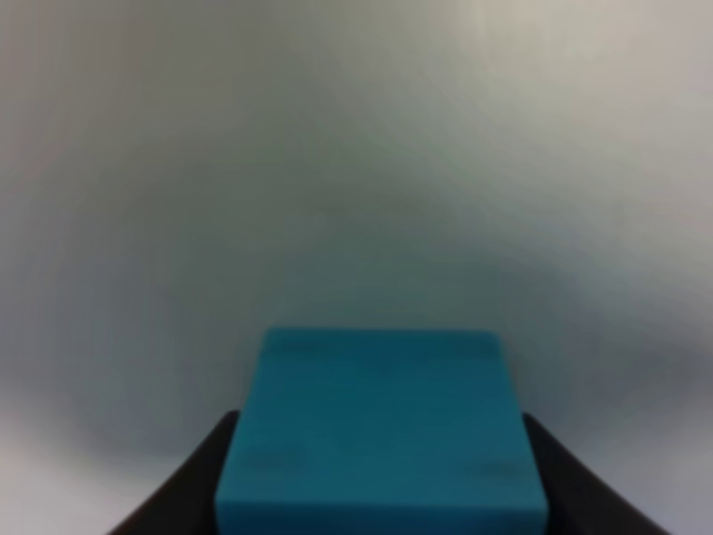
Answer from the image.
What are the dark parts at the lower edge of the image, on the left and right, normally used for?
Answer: They appear to be the fingers of a gripper, which are normally used for grasping and holding objects.
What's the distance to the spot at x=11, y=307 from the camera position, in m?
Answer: approximately 0.122 m
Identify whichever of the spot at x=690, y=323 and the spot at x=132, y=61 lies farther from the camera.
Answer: the spot at x=690, y=323
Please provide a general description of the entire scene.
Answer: A blue-teal, block-like object is visible at the bottom centre of the image, with dark gripper parts on either side of it. The background is a blurred, plain greyish surface with soft shading. No other distinct objects can be seen.
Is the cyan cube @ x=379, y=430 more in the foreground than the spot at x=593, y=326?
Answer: yes
